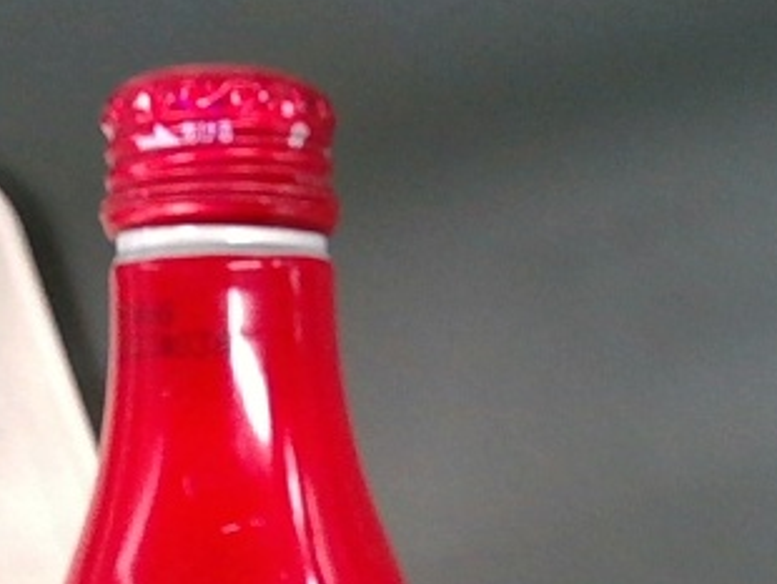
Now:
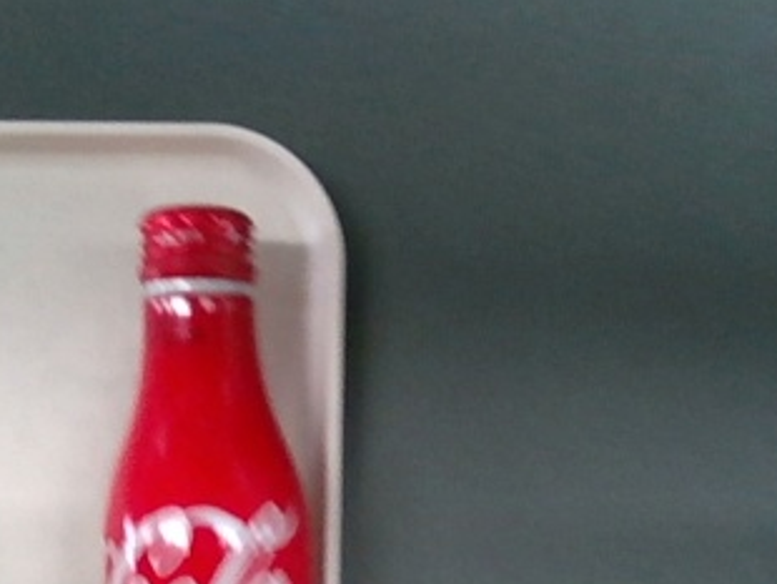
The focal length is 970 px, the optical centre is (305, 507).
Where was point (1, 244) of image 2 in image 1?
out of view
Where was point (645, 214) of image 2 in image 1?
hidden
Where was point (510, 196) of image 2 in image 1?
hidden
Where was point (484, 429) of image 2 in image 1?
hidden
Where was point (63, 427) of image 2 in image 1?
out of view
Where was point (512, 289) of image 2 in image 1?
hidden
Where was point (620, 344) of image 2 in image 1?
hidden
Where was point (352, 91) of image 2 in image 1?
out of view
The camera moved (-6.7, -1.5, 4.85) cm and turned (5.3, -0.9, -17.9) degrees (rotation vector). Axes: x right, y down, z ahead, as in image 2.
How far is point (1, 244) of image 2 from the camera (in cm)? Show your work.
Same point in image 1: out of view, so can't triangulate
Depth by eye ≈ 26.9 cm
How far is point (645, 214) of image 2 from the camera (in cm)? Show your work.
Same point in image 1: hidden, so can't triangulate
Depth by eye ≈ 27.1 cm
